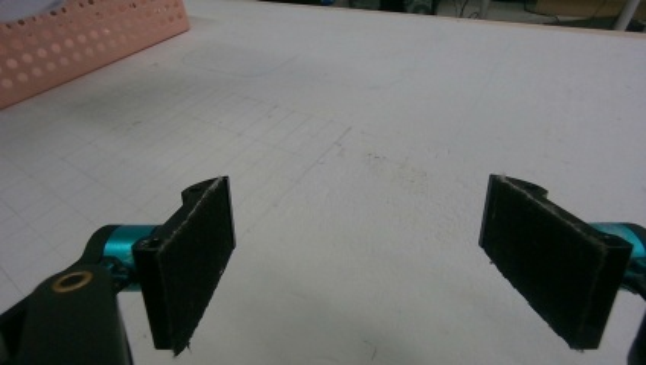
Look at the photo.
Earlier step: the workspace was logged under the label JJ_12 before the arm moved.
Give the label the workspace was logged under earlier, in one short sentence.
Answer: The workspace was logged under the label JJ_12.
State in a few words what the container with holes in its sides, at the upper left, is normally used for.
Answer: Storing small items
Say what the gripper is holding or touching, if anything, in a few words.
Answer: Nothing, it's empty
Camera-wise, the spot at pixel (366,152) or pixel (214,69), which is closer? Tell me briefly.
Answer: I'd say the spot at pixel (366,152).
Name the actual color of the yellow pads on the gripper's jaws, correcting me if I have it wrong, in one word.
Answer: Black
